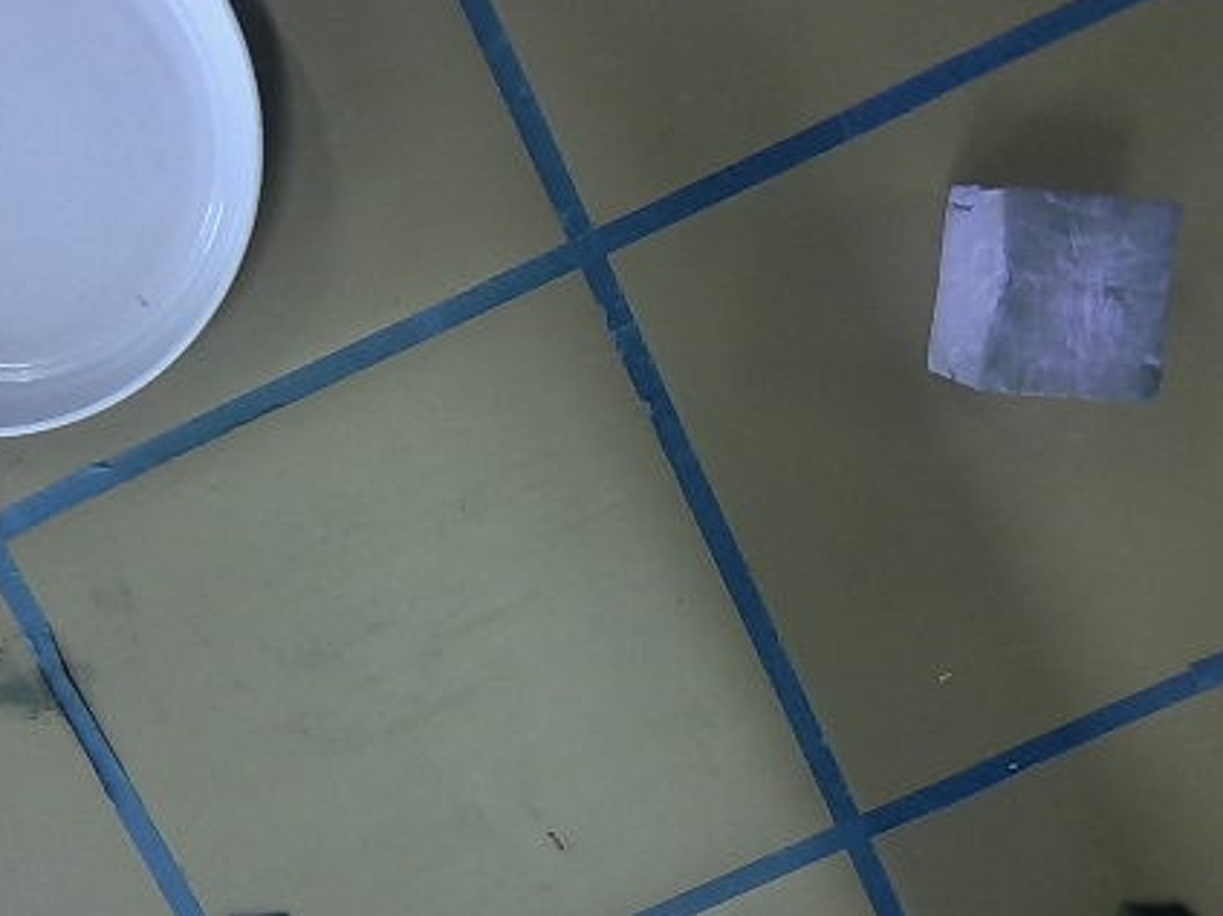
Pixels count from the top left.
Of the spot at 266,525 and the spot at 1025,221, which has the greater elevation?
spot at 1025,221

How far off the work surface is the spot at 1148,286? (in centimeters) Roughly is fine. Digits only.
6

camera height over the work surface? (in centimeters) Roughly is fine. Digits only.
47

